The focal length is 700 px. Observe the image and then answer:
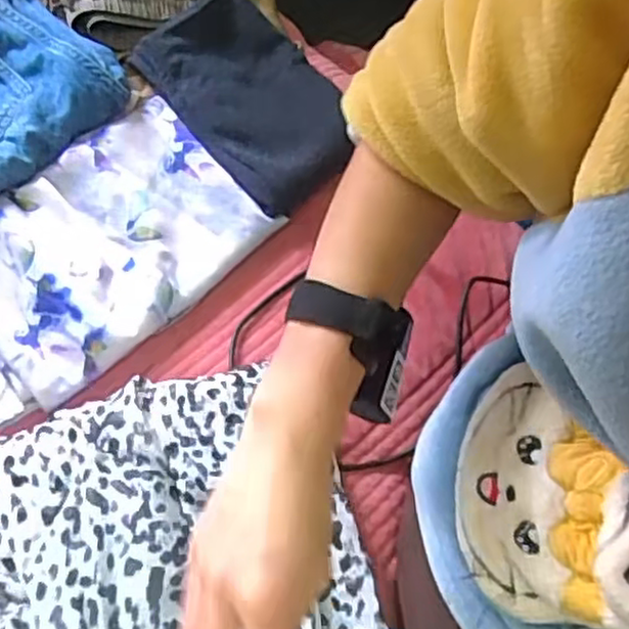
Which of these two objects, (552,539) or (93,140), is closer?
(552,539)

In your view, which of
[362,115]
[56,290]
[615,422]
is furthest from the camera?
[56,290]

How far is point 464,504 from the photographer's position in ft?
1.546

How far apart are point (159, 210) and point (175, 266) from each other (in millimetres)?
64

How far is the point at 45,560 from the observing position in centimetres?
48.8

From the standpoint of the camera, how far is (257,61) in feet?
2.319

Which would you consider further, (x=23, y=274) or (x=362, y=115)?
(x=23, y=274)

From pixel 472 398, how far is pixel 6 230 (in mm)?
416

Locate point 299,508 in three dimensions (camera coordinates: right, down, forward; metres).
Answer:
(-0.011, 0.095, 0.366)

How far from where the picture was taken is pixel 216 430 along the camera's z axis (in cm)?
53.6

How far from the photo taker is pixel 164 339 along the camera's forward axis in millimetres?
618

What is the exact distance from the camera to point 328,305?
0.393m

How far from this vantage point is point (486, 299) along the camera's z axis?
0.666 m

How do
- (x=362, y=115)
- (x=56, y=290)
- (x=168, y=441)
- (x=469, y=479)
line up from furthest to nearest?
1. (x=56, y=290)
2. (x=168, y=441)
3. (x=469, y=479)
4. (x=362, y=115)

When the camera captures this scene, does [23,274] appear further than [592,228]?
Yes

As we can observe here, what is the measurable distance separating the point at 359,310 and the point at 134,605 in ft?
0.890

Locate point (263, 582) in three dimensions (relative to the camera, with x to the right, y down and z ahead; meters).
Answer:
(-0.027, 0.124, 0.345)

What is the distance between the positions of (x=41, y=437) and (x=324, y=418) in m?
0.268

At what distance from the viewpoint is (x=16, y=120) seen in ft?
2.059

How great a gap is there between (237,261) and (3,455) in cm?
26.1

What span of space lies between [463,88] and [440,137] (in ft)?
0.185

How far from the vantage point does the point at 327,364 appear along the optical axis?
38.8cm

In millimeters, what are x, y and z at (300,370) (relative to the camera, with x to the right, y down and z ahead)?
(-11, 29, 391)
